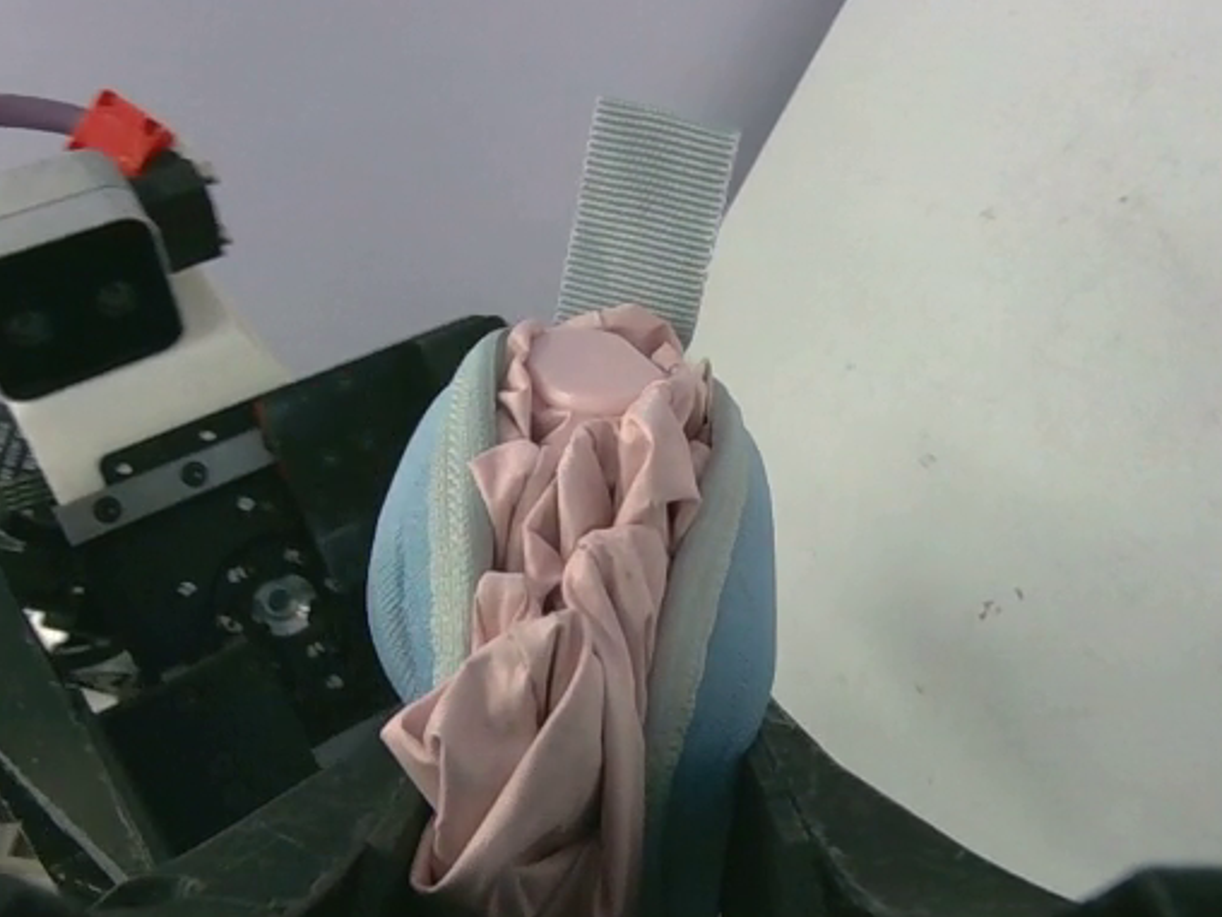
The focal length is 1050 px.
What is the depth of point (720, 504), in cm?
11.3
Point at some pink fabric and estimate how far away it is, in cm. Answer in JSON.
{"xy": [520, 740], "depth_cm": 9.9}
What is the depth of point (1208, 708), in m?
0.34
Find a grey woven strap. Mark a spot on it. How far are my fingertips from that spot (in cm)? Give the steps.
Where the fingertips would meet: at (594, 692), depth ~ 14.9 cm
Grey woven strap: at (662, 162), depth ~ 14.7 cm
Ahead = object depth - fingertip depth = 14.7 - 14.9 = -0.2 cm
Right of the fingertips ~ 1.0 cm
Down from the fingertips ~ -7.5 cm
Distance = sqrt(ahead**2 + right**2 + down**2) = sqrt((-0.2)**2 + 1.0**2 + (-7.5)**2) = 7.6 cm
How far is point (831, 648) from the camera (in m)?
0.49
